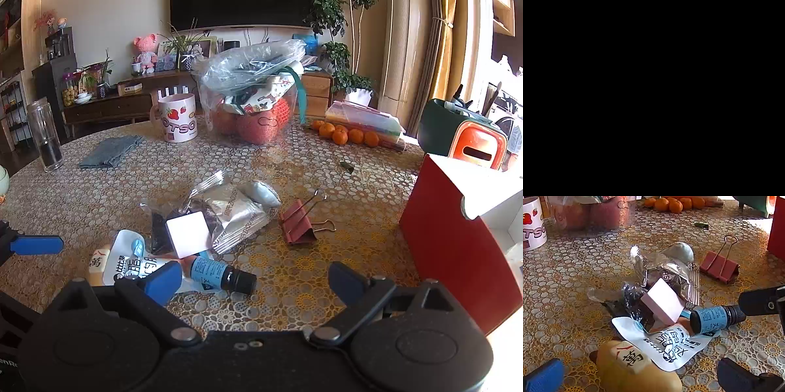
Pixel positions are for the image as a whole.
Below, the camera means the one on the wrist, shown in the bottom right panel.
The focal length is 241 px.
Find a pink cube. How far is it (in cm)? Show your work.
Pixel: (664, 305)
Opposite edges: (650, 289), (678, 318)
Size in pixels = sqrt((678 - 650)**2 + (318 - 289)**2) = 40 px
Actual size ~ 4.1 cm
Distance from the camera = focal length * actual size / size in pixels = 241 * 4.1 / 40 = 24.7 cm
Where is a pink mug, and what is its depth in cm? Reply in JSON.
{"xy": [523, 224], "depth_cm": 39.5}
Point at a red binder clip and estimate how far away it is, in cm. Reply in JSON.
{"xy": [720, 264], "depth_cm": 32.3}
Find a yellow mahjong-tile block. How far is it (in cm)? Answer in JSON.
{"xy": [640, 387], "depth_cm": 15.4}
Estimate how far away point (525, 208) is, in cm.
38.1
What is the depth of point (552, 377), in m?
0.121
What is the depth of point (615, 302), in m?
0.258
